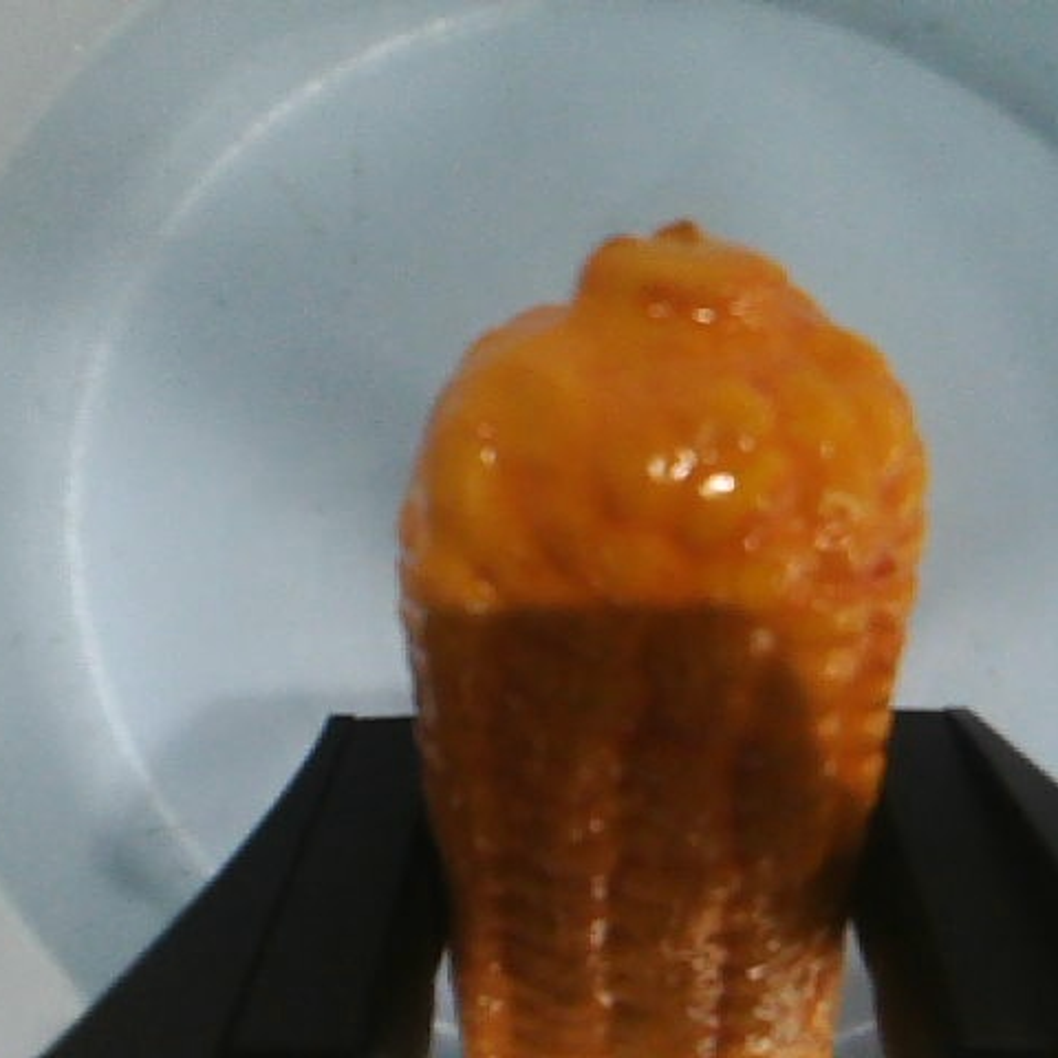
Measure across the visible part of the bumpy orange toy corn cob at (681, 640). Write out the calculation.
Real size ≈ 4.0 cm
Edge pixels: (411, 640), (902, 640)
Size in the image = 902 - 411 = 491 px
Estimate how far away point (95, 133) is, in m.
0.139
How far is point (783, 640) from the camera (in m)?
0.082
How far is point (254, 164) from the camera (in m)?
0.137
